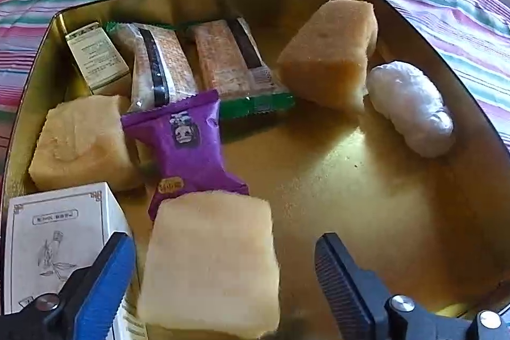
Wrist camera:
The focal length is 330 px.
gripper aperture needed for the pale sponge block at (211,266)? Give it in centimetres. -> 5.4
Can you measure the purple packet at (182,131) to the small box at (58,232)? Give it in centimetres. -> 8.2
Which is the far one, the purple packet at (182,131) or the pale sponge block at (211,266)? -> purple packet
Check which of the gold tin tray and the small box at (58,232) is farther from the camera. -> gold tin tray
